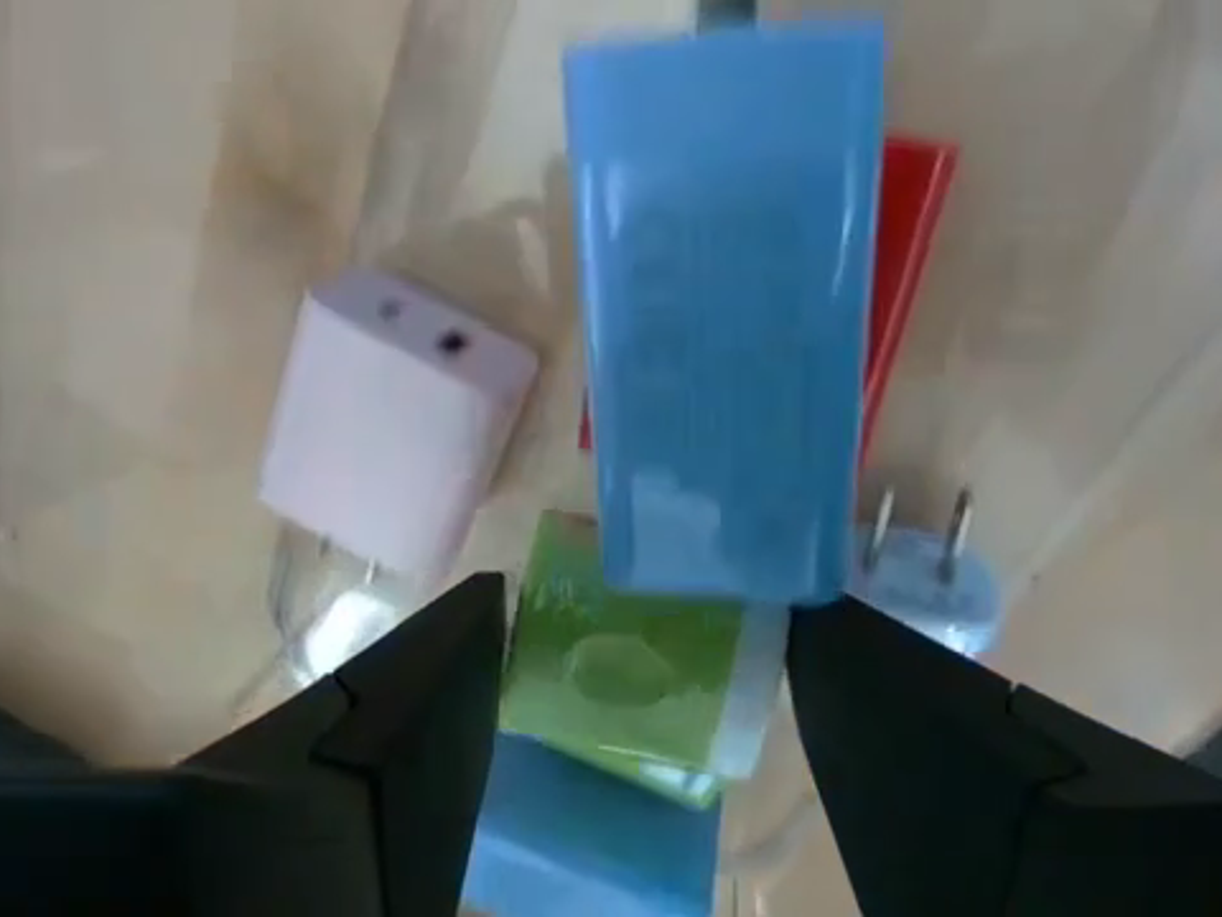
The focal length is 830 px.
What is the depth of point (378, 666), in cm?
7.7
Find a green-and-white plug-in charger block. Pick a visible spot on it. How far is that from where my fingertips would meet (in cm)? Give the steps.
Where the fingertips would meet: pixel (641, 611), depth ≈ 11.0 cm
Green-and-white plug-in charger block: pixel (645, 673), depth ≈ 10.2 cm
Ahead = object depth − fingertip depth = 10.2 − 11.0 = -0.8 cm
Right of the fingertips ≈ 0.0 cm
Down from the fingertips ≈ 0.6 cm
Straight-line distance = √(ahead² + right² + down²) = √((-0.8)² + 0.0² + 0.6²) = 1.0 cm
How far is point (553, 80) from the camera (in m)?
0.143
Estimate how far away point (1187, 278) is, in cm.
13.3
